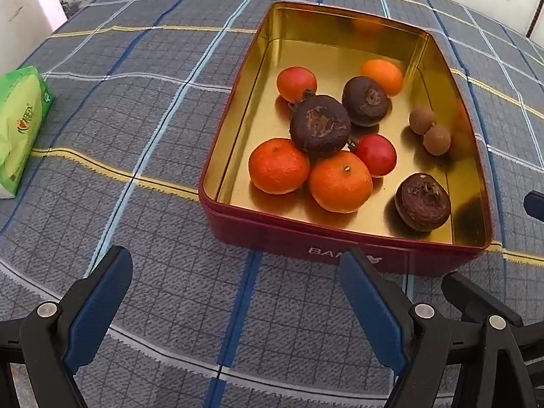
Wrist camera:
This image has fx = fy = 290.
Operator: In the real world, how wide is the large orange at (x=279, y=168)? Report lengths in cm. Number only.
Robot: 3.6
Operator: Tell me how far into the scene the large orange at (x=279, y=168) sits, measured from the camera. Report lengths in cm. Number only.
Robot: 17.3
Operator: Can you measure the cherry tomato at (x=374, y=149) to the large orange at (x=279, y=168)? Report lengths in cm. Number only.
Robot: 7.0
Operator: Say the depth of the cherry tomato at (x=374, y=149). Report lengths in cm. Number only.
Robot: 18.1
